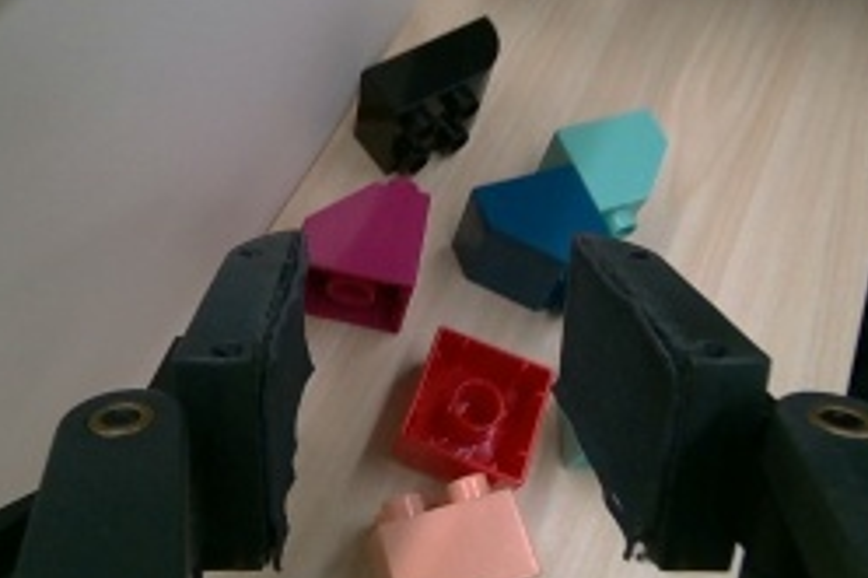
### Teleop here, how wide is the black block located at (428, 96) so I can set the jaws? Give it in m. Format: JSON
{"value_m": 0.046}

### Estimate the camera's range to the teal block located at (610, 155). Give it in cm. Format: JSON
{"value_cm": 21.8}

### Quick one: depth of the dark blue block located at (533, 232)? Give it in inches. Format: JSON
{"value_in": 8.0}

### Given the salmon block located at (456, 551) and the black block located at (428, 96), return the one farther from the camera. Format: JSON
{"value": "black block"}

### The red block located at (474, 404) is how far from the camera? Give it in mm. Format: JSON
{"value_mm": 196}

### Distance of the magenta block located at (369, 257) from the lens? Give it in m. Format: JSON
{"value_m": 0.194}

